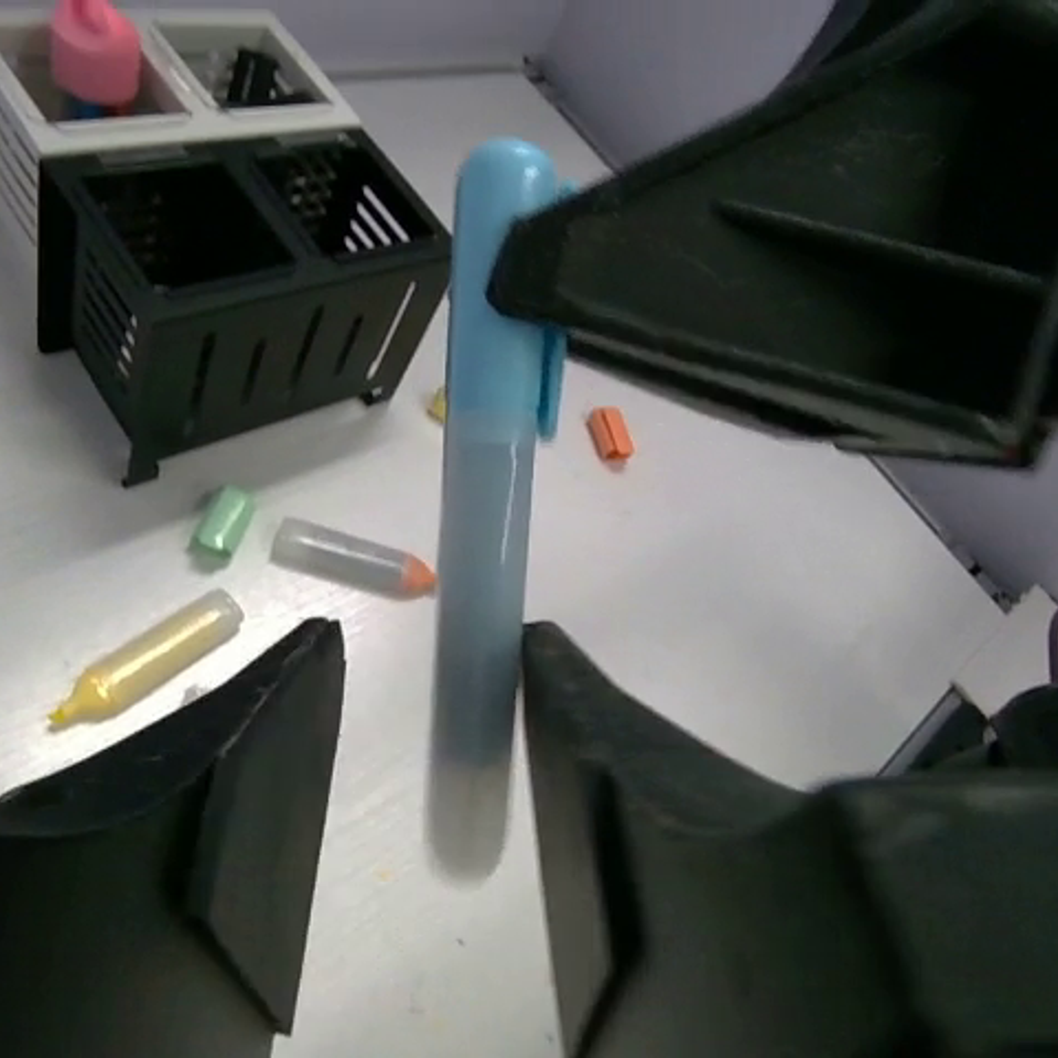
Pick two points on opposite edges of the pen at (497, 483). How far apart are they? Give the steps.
Actual size ≈ 11.7 cm
Endpoints: (477, 876), (516, 141)
Apparent size = √((516 - 477)² + (876 - 141)²) = 736 px
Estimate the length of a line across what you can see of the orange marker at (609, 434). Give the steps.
Actual size ≈ 4.5 cm
Endpoints: (598, 408), (622, 462)
Apparent size = √((622 - 598)² + (462 - 408)²) = 59 px
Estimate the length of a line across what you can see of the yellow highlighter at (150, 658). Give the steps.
Actual size ≈ 10.2 cm
Endpoints: (52, 724), (236, 603)
Apparent size = √((236 - 52)² + (724 - 603)²) = 220 px
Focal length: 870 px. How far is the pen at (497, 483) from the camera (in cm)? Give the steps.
Distance = focal length × actual size / apparent size = 870 × 11.7 / 736 = 13.8 cm
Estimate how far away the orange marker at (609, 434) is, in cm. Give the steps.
Distance = focal length × actual size / apparent size = 870 × 4.5 / 59 = 66.4 cm
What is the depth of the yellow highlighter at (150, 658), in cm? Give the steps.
Distance = focal length × actual size / apparent size = 870 × 10.2 / 220 = 40.3 cm
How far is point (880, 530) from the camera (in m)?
0.715
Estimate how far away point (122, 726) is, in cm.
40.1
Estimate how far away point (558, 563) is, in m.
0.558
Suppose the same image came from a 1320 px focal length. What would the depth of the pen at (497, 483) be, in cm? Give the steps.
Distance = focal length × actual size / apparent size = 1320 × 11.7 / 736 = 21.0 cm
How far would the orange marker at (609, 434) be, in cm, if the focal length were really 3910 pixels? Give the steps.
Distance = focal length × actual size / apparent size = 3910 × 4.5 / 59 = 298.2 cm
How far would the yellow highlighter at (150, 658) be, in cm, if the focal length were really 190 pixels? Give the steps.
Distance = focal length × actual size / apparent size = 190 × 10.2 / 220 = 8.8 cm
